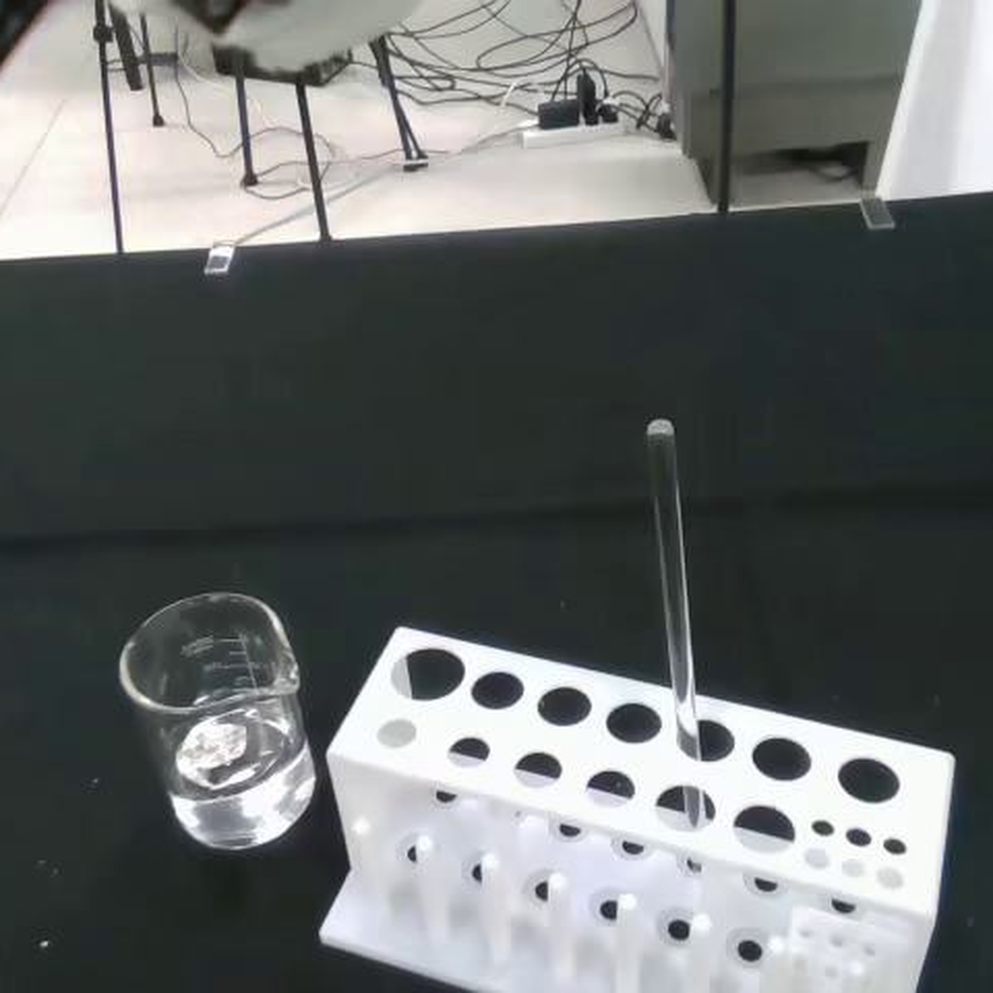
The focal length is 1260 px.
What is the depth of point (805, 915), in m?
0.453
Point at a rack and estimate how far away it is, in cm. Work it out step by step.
Location: (646, 830)
Endpoints: (331, 783), (933, 923)
Size in the image = √((933 - 331)² + (923 - 783)²) = 618 px
Real size ≈ 22.7 cm
Depth = focal length × real size / size in the image = 1260 × 22.7 / 618 = 46.3 cm
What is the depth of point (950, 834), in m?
0.547
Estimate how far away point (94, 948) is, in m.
0.534
